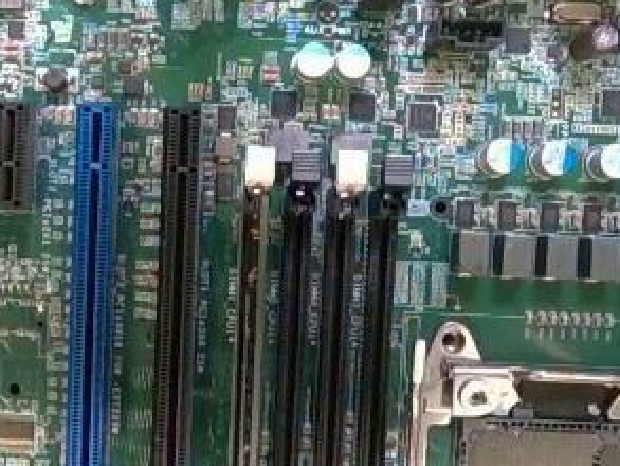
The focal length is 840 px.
The distance between the camera and the spot at (22, 287) comes out to 8 inches.
The estimated distance from the spot at (502, 405) to the spot at (174, 68) is 4 inches.
From the lens, the spot at (502, 405) is about 8 inches away.
In the real scene, the spot at (443, 189) and the spot at (199, 405) are separated by 3 inches, point to point.
The camera is separated from the spot at (532, 331) by 8 inches.
The spot at (536, 3) lies at roughly 8 inches from the camera.
